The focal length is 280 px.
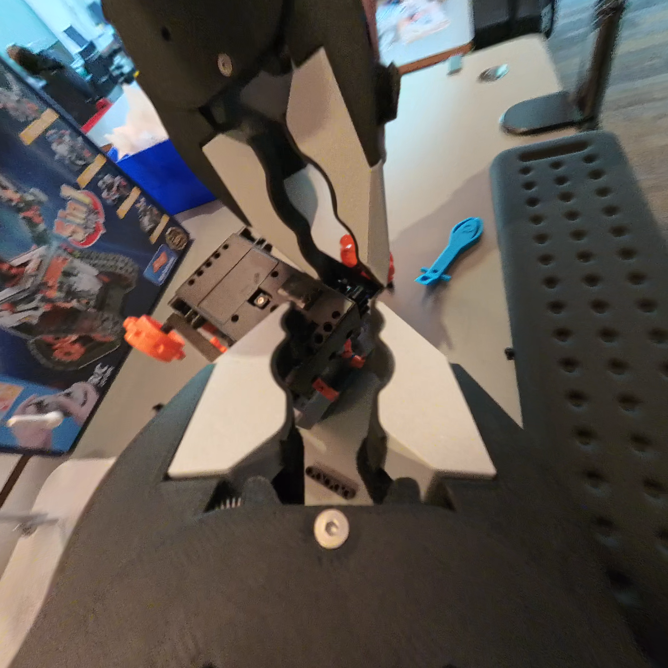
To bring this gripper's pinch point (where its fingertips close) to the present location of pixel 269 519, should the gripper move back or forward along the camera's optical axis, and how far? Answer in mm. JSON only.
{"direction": "back", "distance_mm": 101}

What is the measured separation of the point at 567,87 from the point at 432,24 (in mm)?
962

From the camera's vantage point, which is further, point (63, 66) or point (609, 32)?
point (63, 66)

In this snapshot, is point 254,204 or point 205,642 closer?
point 205,642

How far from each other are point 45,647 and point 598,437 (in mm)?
222

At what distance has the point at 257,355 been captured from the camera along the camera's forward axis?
0.317 ft

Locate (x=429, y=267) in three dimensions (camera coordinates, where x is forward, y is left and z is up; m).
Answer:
(0.269, -0.091, 0.064)

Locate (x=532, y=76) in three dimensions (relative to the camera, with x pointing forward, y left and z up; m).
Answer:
(0.351, -0.248, 0.323)

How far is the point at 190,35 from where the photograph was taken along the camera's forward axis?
0.100 m

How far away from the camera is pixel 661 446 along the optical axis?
0.146 meters

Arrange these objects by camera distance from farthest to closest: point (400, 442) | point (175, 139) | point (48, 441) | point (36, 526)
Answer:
point (48, 441) → point (36, 526) → point (175, 139) → point (400, 442)

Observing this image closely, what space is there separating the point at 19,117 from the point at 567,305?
1.622ft

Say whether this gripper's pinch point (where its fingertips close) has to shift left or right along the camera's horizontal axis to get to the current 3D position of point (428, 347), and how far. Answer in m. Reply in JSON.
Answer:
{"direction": "right", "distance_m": 0.034}

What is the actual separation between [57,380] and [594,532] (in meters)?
0.449

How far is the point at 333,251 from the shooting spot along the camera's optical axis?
321 millimetres

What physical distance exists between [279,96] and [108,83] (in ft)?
15.873

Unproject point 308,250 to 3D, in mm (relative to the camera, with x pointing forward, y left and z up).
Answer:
(156, 14, 46)

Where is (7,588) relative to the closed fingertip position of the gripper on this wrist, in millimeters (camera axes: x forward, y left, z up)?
(98, 291, -242)

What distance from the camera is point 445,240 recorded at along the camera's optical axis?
0.910 feet

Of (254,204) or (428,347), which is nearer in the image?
(428,347)

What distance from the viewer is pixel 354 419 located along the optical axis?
0.225 metres

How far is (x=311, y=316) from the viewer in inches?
6.07

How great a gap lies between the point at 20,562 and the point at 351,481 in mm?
323

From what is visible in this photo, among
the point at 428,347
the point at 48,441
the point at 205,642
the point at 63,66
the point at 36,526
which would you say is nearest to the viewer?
the point at 205,642

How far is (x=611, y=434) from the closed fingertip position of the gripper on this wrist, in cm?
16.9

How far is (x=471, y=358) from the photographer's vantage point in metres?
0.217

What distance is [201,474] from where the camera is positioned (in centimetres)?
6.2
